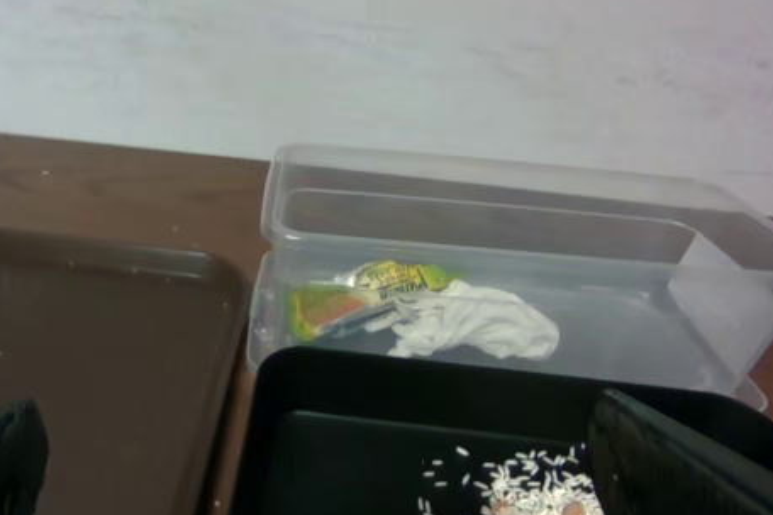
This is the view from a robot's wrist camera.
[request] gripper has to go left to reach the black tray located at [356, 414]?
a) Yes b) No
[reply] b
[request] State the lateral offset of the white tissue with respect to the gripper tips.
a) 0.103 m to the right b) 0.103 m to the left
[reply] a
[request] What depth would a depth sensor at the camera report for the white tissue?
a) 0.333 m b) 0.716 m
[reply] a
[request] From the tips of the fingers, how far forward along the approach axis is the black tray located at [356, 414]?
a) 0.090 m b) 0.047 m c) 0.327 m d) 0.172 m
[reply] d
